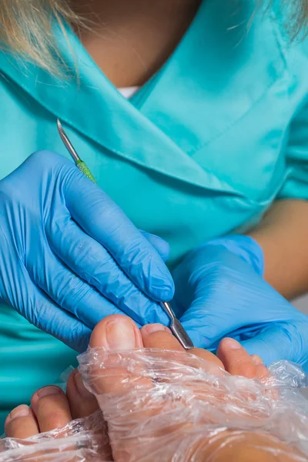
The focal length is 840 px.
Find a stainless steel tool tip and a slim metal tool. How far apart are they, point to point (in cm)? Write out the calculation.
Stainless steel tool tip: at (178, 328), depth ≈ 42.5 cm
Slim metal tool: at (165, 306), depth ≈ 43.0 cm
Difference across the image ≈ 1.2 cm
Depth difference = 43.0 - 42.5 = 0.5 cm
Distance = √(difference across the image² + depth difference²) = √(1.2² + 0.5²) = 1.3 cm
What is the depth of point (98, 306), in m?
0.421
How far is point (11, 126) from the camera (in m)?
0.503
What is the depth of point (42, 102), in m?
0.504
